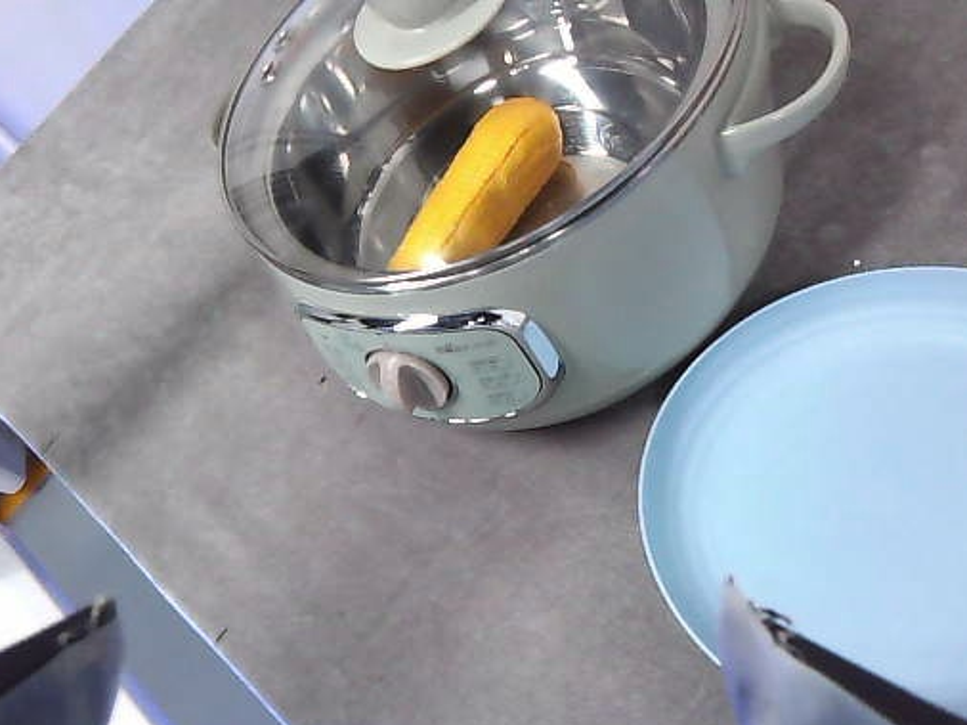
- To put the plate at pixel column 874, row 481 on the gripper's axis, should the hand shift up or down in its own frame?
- Down.
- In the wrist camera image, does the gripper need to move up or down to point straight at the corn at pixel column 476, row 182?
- Up.
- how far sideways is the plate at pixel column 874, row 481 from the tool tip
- 18 cm right.
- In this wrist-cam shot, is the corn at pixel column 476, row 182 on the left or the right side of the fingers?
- Right.
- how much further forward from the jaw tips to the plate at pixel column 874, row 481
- 21 cm.
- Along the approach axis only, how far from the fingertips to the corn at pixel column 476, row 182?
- 31 cm.
